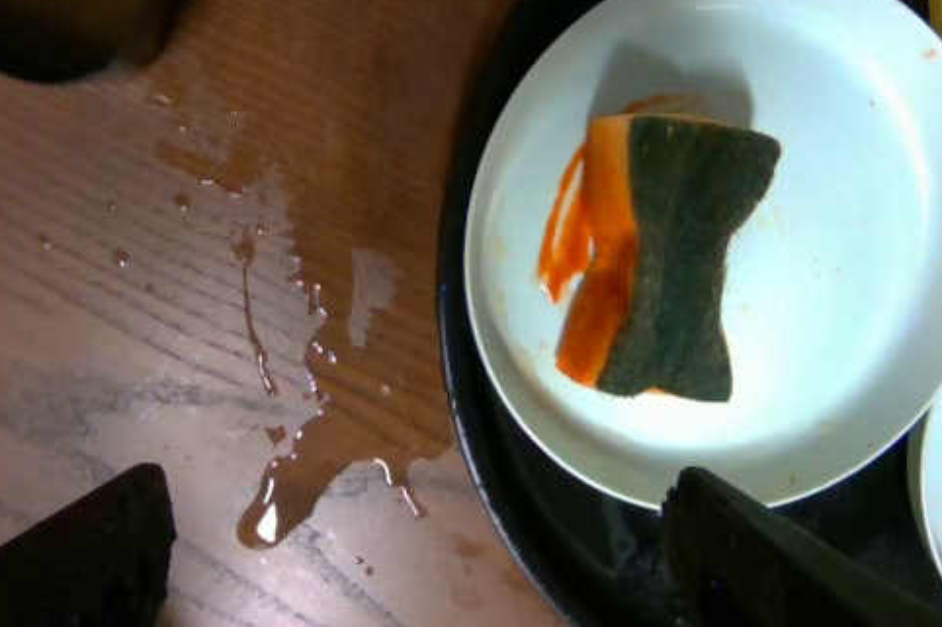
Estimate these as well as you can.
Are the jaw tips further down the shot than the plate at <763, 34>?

yes

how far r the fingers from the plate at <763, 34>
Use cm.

20.4 cm

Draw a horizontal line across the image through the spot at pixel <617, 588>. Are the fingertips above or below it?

above

